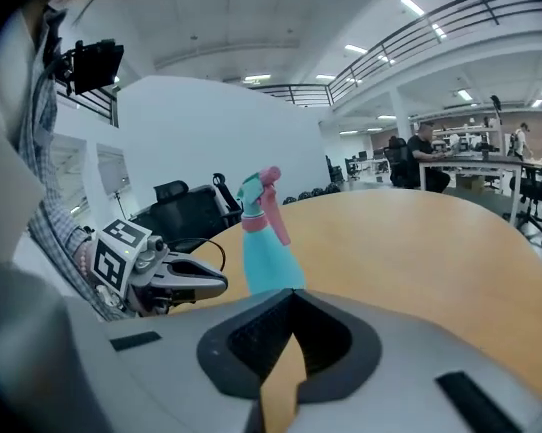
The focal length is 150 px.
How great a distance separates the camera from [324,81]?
3.781 meters

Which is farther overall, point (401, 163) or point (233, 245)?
point (401, 163)

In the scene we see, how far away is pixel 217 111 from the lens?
7.639ft

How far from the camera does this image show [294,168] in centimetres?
288.4

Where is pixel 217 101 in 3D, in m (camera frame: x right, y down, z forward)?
(-1.003, -2.037, 2.307)

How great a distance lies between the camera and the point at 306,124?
291.1cm

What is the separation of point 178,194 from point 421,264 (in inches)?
67.69

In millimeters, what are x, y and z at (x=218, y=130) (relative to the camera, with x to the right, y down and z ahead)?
(-924, -1461, 2376)

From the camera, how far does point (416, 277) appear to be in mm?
161

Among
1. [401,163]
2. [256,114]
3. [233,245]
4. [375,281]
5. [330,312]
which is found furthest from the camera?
[256,114]

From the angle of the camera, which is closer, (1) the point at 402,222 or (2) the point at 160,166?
(1) the point at 402,222

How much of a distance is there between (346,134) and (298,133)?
2.873m

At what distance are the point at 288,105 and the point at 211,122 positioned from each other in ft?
5.272

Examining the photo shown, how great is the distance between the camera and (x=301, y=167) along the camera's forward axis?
9.616 feet

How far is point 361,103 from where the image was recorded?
122.12 inches

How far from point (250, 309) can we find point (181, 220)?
5.439 ft

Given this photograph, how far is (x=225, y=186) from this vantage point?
1974 millimetres

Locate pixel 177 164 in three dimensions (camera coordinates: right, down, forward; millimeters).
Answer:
(-1511, -824, 2220)

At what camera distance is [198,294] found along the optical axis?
6.86 inches

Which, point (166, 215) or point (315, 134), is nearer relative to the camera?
point (166, 215)

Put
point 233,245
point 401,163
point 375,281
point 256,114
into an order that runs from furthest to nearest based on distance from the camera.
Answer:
point 256,114, point 401,163, point 233,245, point 375,281

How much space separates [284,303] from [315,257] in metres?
0.243

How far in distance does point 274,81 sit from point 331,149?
282.5 centimetres
